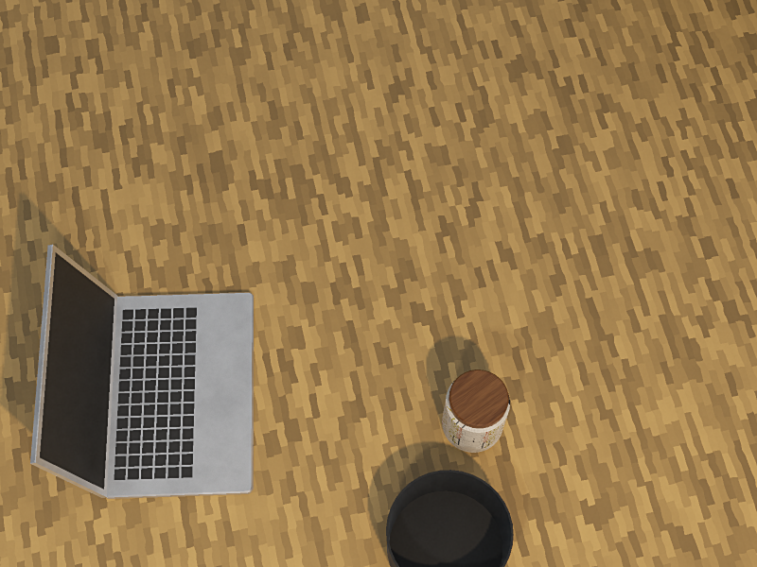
**Question:** Does the jar located at column 475, row 410 appear closer to the camera than pixel column 664, row 225 in this picture?
A: Yes
B: No
**Answer:** A: Yes

**Question:** In this image, is pixel column 457, row 399 over 3 meters away from the camera?
A: No
B: Yes
**Answer:** A: No

**Question:** What distance is the laptop located at column 143, row 388 from the camera at?
A: 1.82 meters
B: 2.90 meters
**Answer:** A: 1.82 meters

**Question:** Along the viewing direction, how far away is pixel column 106, row 400?
A: 10.14 meters
B: 3.20 meters
C: 1.80 meters
D: 5.70 meters
**Answer:** C: 1.80 meters

